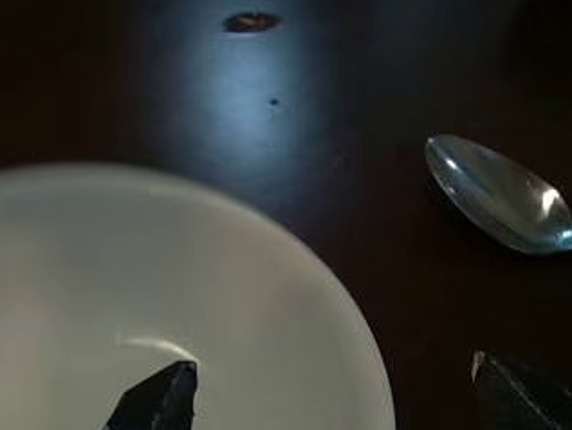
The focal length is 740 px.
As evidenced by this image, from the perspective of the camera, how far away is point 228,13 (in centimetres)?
41.7

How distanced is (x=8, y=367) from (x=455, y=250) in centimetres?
16.5

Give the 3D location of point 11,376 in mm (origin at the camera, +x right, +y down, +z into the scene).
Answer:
(-81, 48, 216)

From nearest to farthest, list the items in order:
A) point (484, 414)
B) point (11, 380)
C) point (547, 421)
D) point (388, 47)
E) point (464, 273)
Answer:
point (547, 421) → point (484, 414) → point (11, 380) → point (464, 273) → point (388, 47)

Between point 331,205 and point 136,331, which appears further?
point 331,205

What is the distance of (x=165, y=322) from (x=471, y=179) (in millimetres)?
136

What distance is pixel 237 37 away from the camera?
0.40 m

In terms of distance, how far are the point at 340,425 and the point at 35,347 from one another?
0.10 m

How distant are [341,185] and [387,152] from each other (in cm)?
2.8

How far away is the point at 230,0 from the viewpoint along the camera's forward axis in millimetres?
428

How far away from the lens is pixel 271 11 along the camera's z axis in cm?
41.6

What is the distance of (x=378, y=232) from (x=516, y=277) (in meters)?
0.05

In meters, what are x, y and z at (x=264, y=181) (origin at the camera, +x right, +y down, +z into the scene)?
(-0.009, -0.013, 0.312)

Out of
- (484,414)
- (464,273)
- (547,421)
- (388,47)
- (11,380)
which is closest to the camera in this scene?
(547,421)

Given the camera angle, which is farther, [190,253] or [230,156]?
[230,156]

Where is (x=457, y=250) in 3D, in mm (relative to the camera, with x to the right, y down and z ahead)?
(65, 14, 286)

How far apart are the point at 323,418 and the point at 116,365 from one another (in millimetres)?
68

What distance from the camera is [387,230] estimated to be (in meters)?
0.29

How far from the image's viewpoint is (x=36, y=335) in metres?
0.22

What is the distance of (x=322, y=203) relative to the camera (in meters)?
0.30

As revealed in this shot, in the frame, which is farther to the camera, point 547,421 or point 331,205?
point 331,205

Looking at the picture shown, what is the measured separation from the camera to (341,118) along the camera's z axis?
34.2cm

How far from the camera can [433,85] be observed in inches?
14.12
